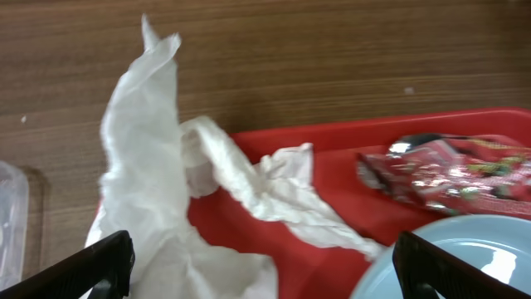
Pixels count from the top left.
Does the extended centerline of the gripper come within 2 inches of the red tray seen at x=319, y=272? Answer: no
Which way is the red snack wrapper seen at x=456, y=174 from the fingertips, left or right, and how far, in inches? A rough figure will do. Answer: right by 5
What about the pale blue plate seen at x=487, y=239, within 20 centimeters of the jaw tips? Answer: yes
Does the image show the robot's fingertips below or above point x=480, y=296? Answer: above
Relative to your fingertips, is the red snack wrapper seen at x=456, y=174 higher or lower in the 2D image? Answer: higher
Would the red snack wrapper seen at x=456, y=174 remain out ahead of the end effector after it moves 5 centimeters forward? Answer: yes
